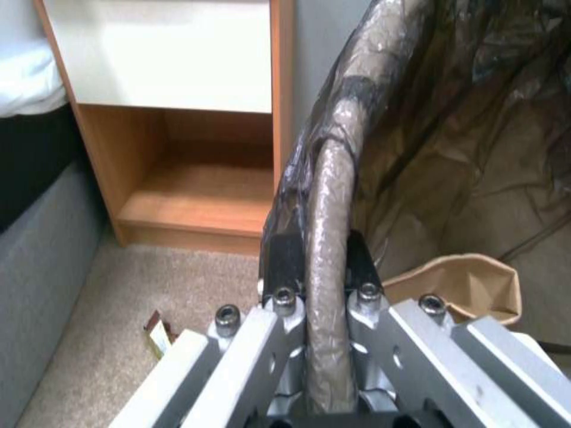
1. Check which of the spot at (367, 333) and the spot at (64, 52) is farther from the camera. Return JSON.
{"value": "spot at (64, 52)"}
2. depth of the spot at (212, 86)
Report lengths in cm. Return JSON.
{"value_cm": 47.1}
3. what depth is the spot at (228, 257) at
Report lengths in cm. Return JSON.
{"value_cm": 68.9}
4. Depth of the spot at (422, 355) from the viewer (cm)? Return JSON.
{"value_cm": 7.5}
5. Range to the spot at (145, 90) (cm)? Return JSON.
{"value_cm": 48.7}
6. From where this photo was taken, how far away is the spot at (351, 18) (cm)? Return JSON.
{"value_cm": 70.7}
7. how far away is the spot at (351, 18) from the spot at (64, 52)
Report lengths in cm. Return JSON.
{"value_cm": 59.3}
